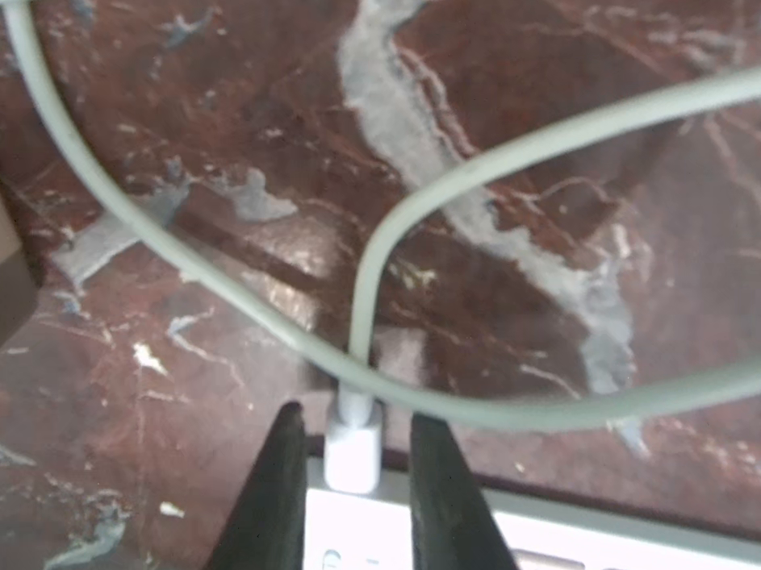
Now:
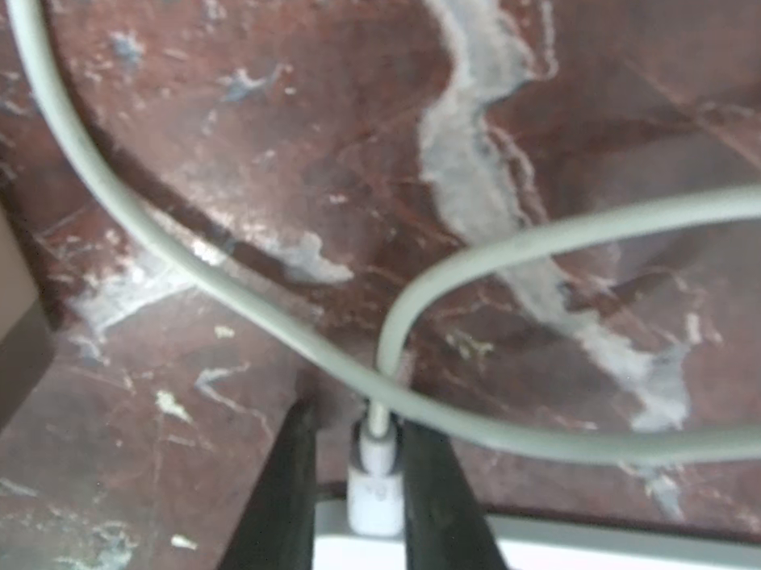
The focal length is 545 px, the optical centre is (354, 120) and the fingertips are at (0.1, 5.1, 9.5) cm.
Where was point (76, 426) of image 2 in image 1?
[65, 387]
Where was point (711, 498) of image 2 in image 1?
[673, 430]
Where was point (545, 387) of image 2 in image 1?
[490, 314]
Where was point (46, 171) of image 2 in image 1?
[23, 128]
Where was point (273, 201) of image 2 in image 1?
[218, 140]
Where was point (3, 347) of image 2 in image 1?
out of view
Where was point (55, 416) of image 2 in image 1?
[45, 377]
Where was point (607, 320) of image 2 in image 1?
[537, 237]
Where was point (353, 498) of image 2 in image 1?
[329, 453]
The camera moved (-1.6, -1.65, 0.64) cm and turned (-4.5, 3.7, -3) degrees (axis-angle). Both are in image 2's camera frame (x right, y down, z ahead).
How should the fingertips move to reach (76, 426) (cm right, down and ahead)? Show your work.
Same point in image 1: (65, 387)
Lens distortion: small
Without the rotation = (65, 387) rotated by (4.5, -3.7, 3) degrees = (16, 328)
Parallax in y = 328 - 426 = -98 px
Pixels from centre = 328 - 120 = 208 px
Depth = (focal length * move down - pixels from centre * move ahead) / parallax = (545 * (-1.65) - 208 * 0.64) / (-98) = (-899.25 - 133.12) / (-98) = -1032.37 / (-98) = 10.5 cm
Right of the camera: about -5.4 cm
Down from the camera: about 5.5 cm
From the fingertips = (right, down, depth) - fingertips = (-5.4, 5.5, 10.5) - (0.1, 5.1, 9.5) = (-5.5, 0.4, 1.0) cm
Between the fingers? no
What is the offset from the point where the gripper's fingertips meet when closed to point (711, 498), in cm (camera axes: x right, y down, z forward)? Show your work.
Same point in image 1: (673, 430)
Lens distortion: small
Without the rotation = (673, 430) rotated by (4.5, -3.7, 3) degrees = (602, 381)
Parallax in y = 381 - 498 = -117 px
Pixels from centre = 381 - 120 = 261 px
Depth = (focal length * move down - pixels from centre * move ahead) / parallax = (545 * (-1.65) - 261 * 0.64) / (-117) = (-899.25 - 167.04) / (-117) = -1066.29 / (-117) = 9.1 cm
Right of the camera: about 6.0 cm
Down from the camera: about 6.0 cm
From the fingertips = (right, down, depth) - fingertips = (6.0, 6.0, 9.1) - (0.1, 5.1, 9.5) = (5.9, 0.9, -0.4) cm
Between the fingers? no
